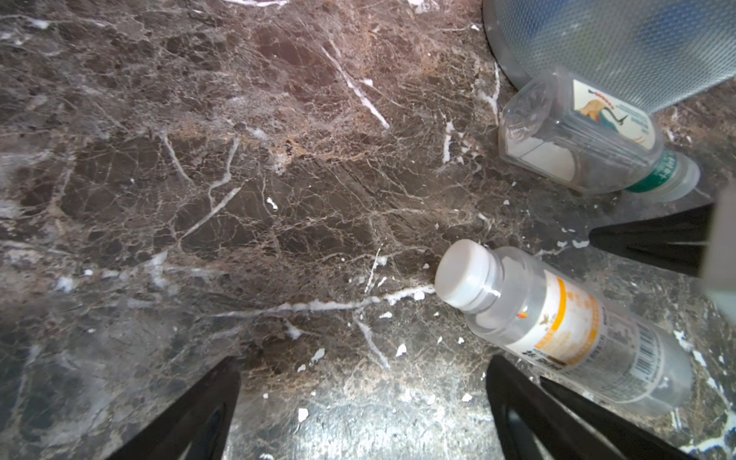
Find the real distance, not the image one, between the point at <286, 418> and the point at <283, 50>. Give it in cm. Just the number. 24.1
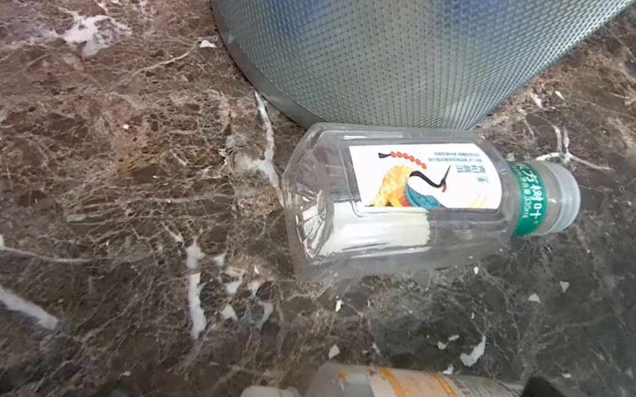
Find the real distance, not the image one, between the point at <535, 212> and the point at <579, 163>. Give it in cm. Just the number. 13.8
